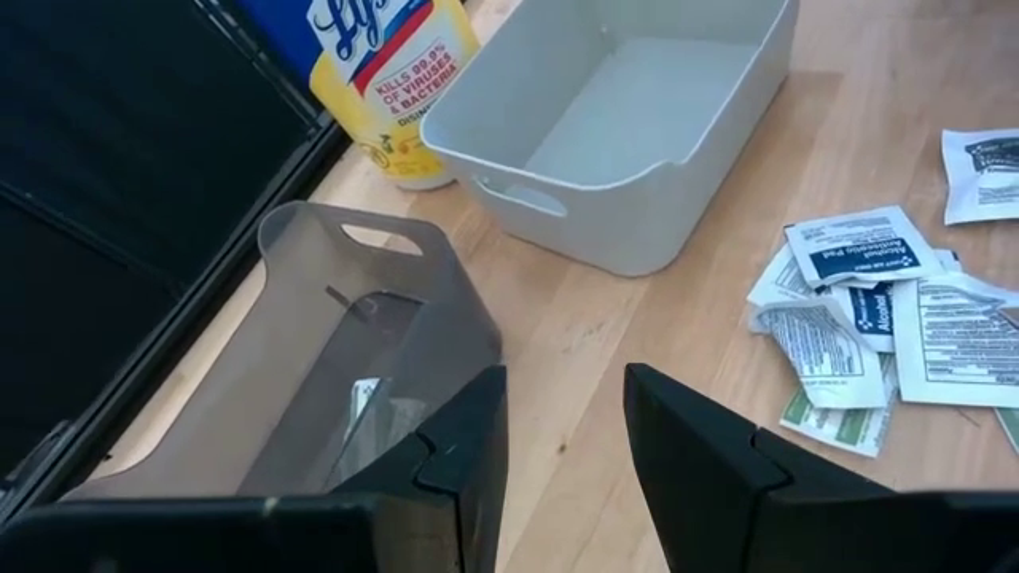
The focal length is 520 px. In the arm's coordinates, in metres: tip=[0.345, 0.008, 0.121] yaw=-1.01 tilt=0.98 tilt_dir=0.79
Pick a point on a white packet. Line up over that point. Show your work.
White packet: pixel (978, 152)
Spot straight below the gripper: (640, 507)
Error right in the picture ≈ 0.171 m
Error up in the picture ≈ 0.136 m
Picture right, in the arm's axes = (cos(yaw), sin(yaw)) = (cos(-1.01), sin(-1.01)) = (0.532, -0.847)
Picture up, in the arm's axes = (-sin(yaw), cos(yaw)) = (0.847, 0.532)
Move = error right × picture right + error up × picture up = 0.171 × (0.532, -0.847) + 0.136 × (0.847, 0.532) = (0.206, -0.072) m
Goal = tip + move = (0.345, 0.008) + (0.206, -0.072) = (0.551, -0.064) m
Length of the move = √(0.206² + (-0.072)²) = 0.218 m
Lined up already (within 0.02 m)? 0.218 ≥ 0.02, so no
